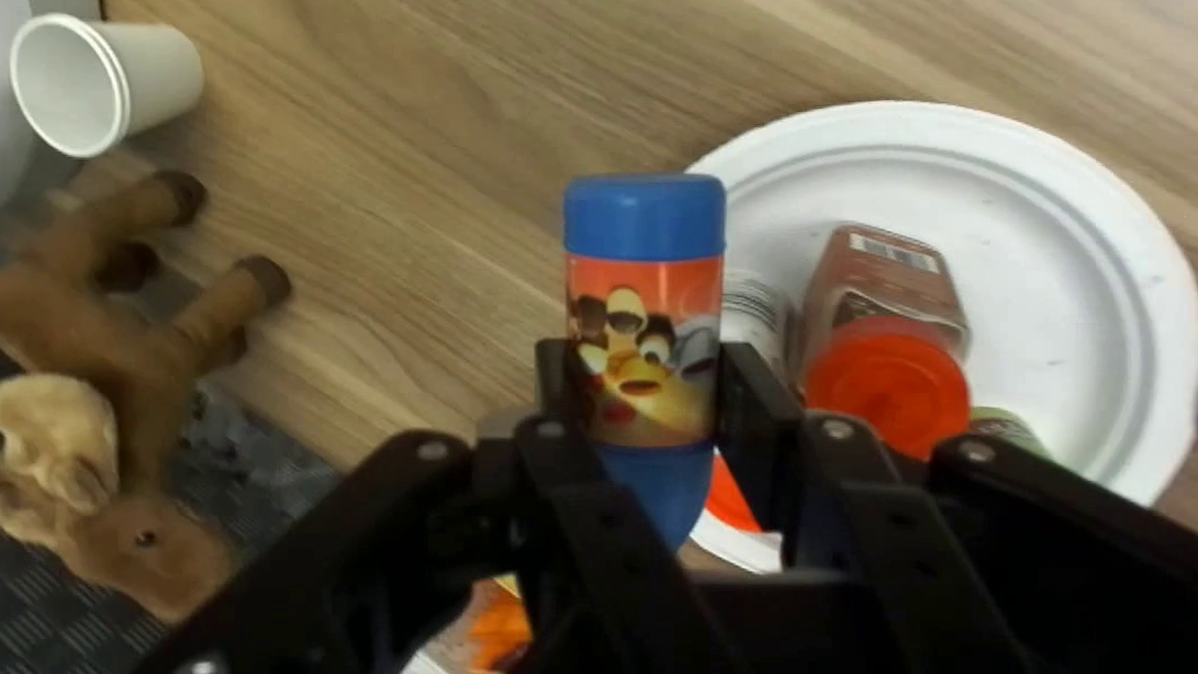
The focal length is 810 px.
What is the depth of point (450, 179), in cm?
37.9
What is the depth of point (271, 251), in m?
0.433
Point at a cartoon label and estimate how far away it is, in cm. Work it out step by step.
Position in the image: (642, 304)
Edge pixels: (642, 446), (644, 263)
Size in the image = √((644 − 642)² + (446 − 263)²) = 183 px
Actual size ≈ 3.7 cm
Depth = focal length × actual size ÷ size in the image = 810 × 3.7 ÷ 183 = 16.4 cm
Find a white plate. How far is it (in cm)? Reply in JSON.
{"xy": [950, 176], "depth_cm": 29.6}
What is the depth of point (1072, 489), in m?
0.110
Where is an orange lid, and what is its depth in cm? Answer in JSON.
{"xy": [886, 379], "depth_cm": 23.0}
